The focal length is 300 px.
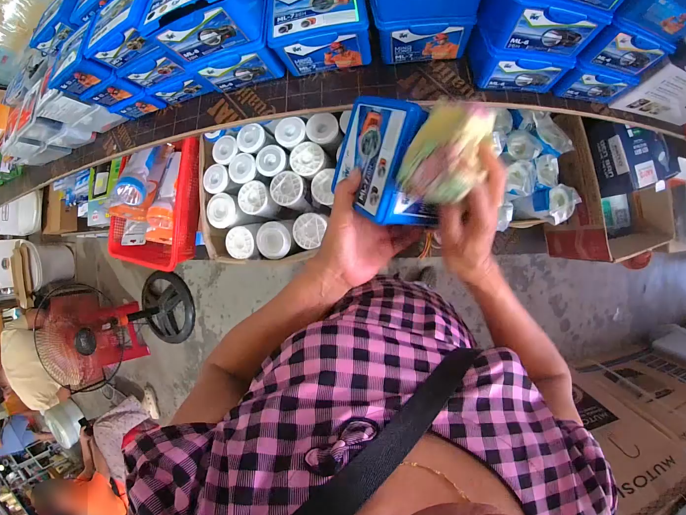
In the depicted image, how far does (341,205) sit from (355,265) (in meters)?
0.068

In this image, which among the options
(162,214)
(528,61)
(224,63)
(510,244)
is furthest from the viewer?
(510,244)

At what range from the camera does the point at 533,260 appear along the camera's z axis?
1.257m

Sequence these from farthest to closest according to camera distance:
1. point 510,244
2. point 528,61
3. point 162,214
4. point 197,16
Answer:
point 510,244 > point 162,214 > point 528,61 > point 197,16

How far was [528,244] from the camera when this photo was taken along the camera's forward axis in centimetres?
123.1

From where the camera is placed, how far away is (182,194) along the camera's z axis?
0.603 meters

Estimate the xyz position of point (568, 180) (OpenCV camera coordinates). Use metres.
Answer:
(0.524, -0.171, 0.545)

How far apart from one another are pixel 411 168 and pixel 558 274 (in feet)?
4.857

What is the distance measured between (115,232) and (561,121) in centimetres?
116.7

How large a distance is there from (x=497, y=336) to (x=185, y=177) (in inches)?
26.61

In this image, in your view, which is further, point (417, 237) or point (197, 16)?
point (417, 237)

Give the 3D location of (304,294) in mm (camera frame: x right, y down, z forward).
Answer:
(-43, 41, 335)

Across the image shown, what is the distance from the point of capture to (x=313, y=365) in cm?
22.0

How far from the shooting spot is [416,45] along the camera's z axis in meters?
0.297

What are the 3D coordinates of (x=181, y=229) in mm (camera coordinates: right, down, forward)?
(-369, -58, 622)

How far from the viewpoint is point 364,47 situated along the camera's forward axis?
30.5cm

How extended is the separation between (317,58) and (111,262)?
2.280 metres

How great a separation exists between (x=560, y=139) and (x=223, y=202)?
2.408 feet

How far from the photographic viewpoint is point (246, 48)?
286 millimetres

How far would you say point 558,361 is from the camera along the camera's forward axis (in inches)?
12.37

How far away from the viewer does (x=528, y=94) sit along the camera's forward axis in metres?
0.311

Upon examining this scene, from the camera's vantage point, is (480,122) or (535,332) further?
(535,332)

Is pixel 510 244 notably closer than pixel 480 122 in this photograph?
No
